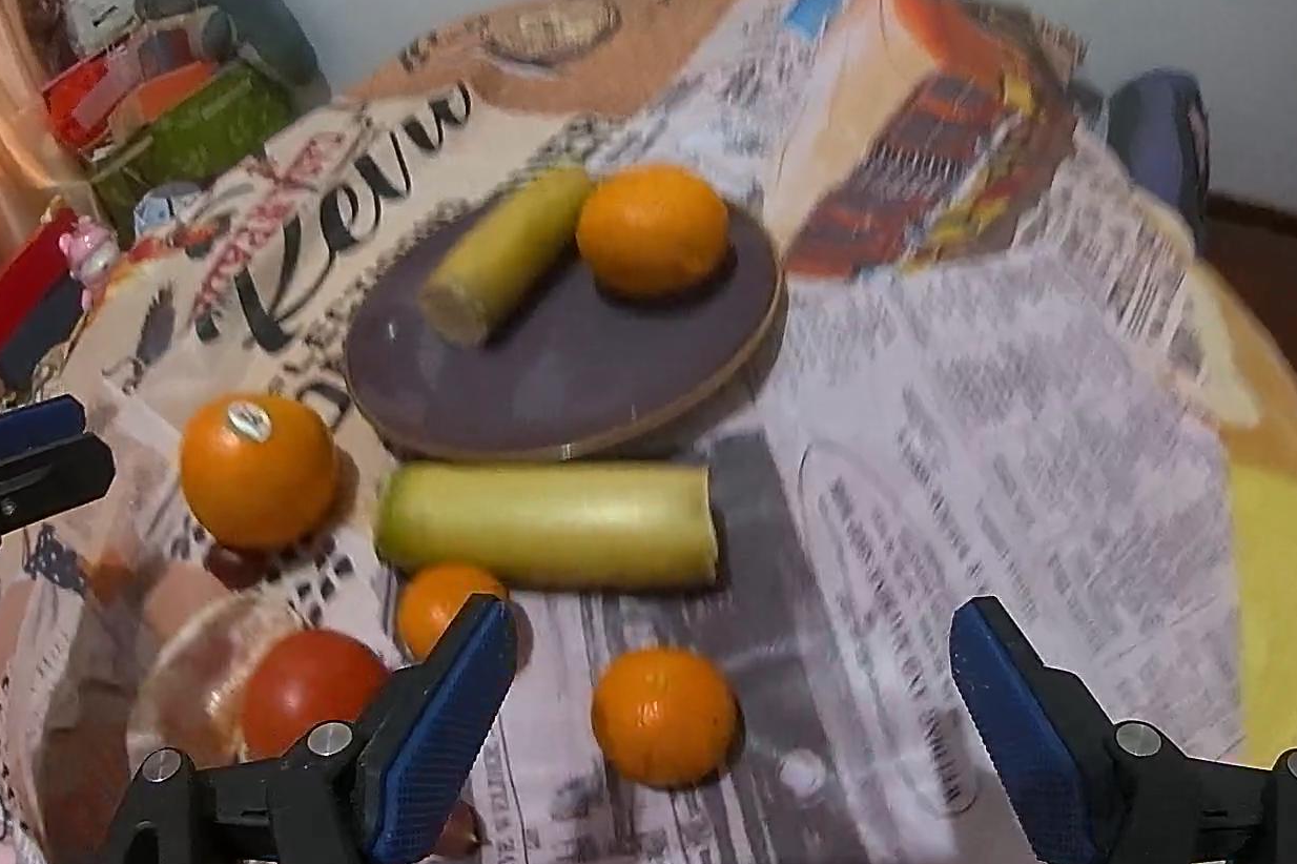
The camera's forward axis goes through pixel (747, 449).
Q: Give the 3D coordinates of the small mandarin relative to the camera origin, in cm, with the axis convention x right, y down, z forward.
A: [-1.6, 6.6, 14.6]
